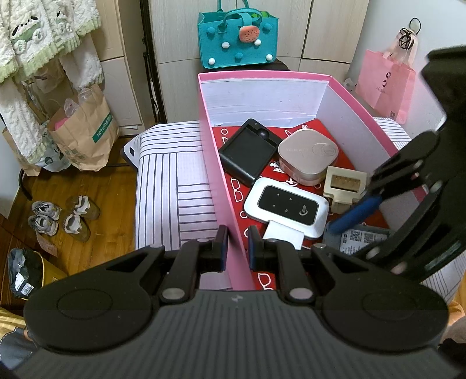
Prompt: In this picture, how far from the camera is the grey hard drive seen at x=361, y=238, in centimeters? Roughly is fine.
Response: 22 cm

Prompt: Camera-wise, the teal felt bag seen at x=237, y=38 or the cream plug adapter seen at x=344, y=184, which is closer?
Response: the cream plug adapter

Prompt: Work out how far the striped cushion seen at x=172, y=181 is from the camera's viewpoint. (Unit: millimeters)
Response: 282 mm

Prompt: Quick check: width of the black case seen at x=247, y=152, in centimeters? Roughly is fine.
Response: 6 cm

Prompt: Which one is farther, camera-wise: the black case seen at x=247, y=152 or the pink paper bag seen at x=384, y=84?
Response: the pink paper bag

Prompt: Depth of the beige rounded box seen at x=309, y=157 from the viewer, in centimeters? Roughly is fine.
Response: 27 cm

